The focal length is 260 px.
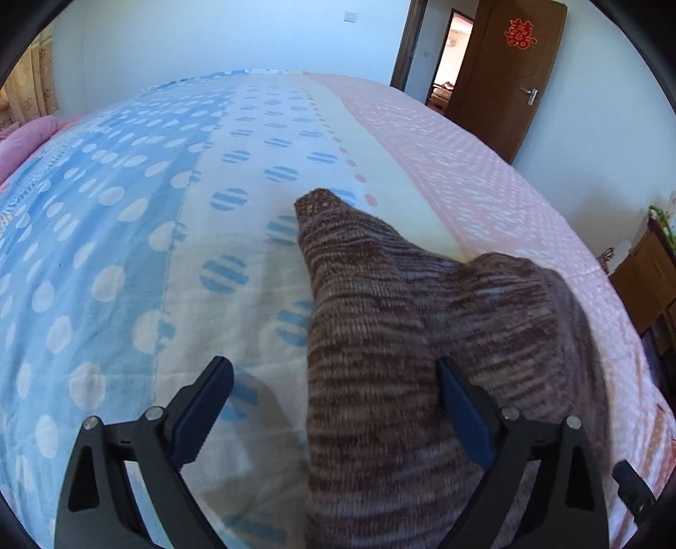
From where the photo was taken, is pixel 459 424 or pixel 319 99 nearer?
pixel 459 424

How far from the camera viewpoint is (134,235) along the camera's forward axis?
139mm

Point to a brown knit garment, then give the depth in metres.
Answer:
(380,359), 0.089 metres

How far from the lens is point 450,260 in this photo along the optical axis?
0.487 ft

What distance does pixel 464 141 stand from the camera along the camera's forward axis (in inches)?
16.10

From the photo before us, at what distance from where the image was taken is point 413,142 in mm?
318

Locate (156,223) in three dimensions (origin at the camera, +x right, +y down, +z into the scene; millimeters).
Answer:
(-123, -46, 148)

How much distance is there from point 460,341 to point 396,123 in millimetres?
407

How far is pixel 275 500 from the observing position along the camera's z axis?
7.1 centimetres

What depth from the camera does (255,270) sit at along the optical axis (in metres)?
0.137

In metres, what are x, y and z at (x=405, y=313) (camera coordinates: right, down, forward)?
(0.031, 0.010, 0.103)

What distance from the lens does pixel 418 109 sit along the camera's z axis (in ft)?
1.742

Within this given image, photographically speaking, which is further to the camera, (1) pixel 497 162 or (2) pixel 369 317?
(1) pixel 497 162

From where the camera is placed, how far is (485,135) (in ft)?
5.474

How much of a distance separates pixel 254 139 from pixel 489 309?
0.893 ft

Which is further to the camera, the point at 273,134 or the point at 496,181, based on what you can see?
the point at 496,181

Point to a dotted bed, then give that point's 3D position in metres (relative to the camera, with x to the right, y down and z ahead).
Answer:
(127, 237), at (-0.142, -0.036, 0.137)

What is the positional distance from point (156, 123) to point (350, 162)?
0.338 metres

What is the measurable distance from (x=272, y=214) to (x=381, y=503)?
0.560ft
